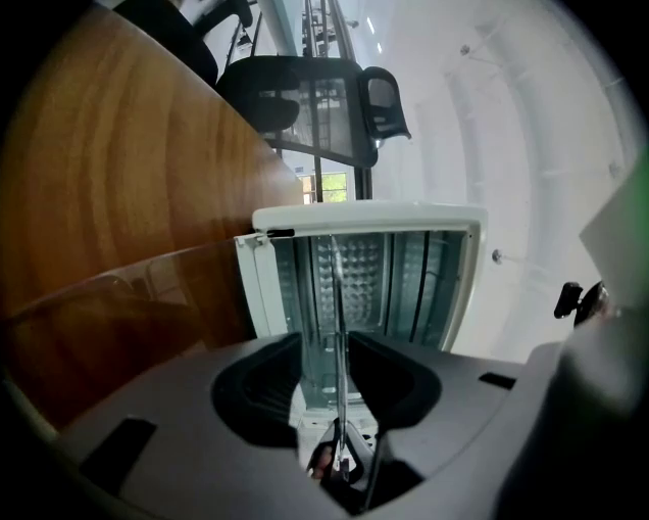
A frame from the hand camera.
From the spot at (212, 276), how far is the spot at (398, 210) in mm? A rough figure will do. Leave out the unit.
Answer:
157
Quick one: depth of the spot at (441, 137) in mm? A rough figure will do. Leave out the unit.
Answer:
2362
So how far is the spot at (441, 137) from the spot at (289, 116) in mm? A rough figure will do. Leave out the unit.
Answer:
4075
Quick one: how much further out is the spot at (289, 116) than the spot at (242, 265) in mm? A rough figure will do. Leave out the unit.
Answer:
260
